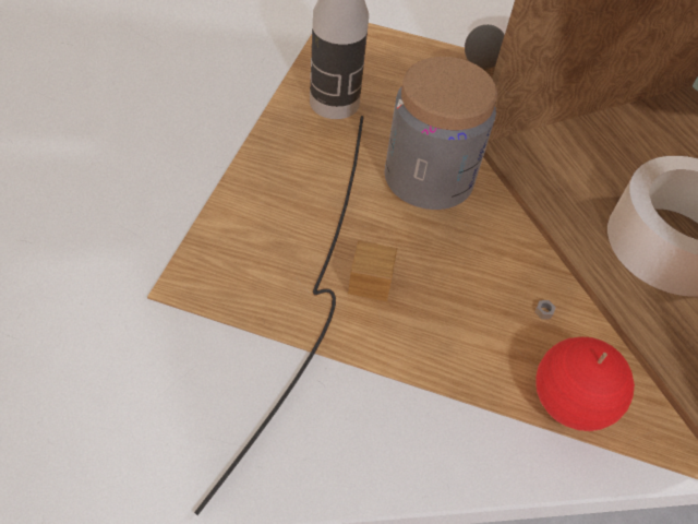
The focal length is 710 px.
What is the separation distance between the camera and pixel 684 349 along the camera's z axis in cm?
52.2

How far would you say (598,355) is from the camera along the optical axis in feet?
1.50

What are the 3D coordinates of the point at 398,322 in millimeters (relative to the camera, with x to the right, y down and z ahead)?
(37, 45, 528)

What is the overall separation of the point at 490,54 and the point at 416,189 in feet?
0.66

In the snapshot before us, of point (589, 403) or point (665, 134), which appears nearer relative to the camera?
point (589, 403)

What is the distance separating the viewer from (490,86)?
21.22 inches

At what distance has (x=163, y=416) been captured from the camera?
472mm

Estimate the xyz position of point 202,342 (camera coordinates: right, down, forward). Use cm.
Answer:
(-10.6, 5.8, 50.9)

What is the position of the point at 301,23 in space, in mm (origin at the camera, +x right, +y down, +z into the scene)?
(-50, -253, 750)

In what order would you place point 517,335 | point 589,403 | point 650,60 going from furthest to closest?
point 650,60 → point 517,335 → point 589,403

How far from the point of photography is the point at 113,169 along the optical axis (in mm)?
604

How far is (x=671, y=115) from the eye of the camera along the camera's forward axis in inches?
27.00

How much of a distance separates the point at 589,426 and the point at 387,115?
0.34 m

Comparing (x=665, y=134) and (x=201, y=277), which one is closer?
(x=201, y=277)

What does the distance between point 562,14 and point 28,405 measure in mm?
486

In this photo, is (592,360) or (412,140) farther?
(412,140)

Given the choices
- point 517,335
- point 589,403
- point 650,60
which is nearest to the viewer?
point 589,403

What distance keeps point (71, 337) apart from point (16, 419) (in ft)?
0.22

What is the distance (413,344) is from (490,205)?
15.9 cm

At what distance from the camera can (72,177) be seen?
59.5cm

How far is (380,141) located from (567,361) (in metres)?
0.28

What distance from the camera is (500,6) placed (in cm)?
79.8

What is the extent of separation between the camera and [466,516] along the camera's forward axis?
456 millimetres
